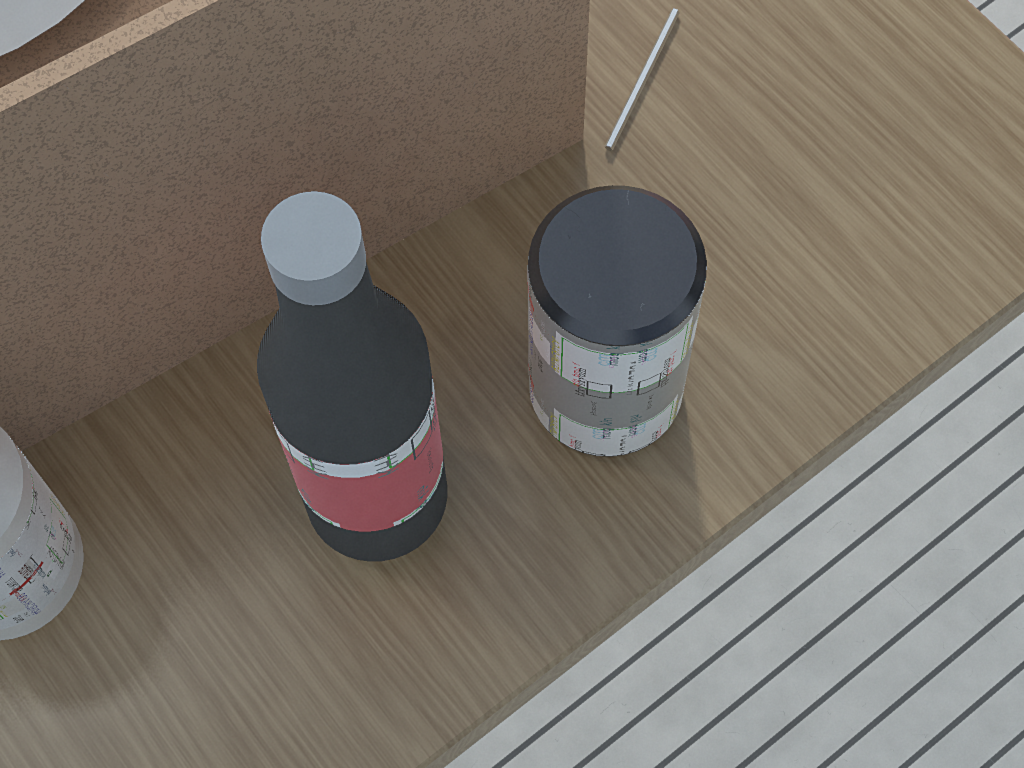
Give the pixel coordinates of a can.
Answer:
(612, 317)

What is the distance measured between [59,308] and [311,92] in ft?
0.423

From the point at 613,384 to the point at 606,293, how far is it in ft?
0.146

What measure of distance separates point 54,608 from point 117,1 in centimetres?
29.8

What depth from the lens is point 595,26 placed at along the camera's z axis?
0.826 m

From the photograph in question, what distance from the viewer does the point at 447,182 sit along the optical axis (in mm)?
763

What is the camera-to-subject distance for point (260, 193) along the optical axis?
0.683 meters

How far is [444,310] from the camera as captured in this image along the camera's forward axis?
0.769m

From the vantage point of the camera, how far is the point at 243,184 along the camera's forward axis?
67.1 centimetres

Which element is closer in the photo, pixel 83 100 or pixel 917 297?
pixel 83 100

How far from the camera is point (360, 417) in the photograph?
590 mm

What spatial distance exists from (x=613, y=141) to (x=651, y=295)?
0.590 feet

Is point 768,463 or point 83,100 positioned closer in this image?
point 83,100

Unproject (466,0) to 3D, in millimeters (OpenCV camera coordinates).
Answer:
(-17, -143, 653)

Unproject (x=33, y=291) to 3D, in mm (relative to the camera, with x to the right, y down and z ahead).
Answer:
(-178, -34, 650)

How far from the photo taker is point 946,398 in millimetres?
1597

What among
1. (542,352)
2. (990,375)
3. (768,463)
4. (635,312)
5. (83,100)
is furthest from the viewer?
(990,375)

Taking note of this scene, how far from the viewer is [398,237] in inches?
30.67
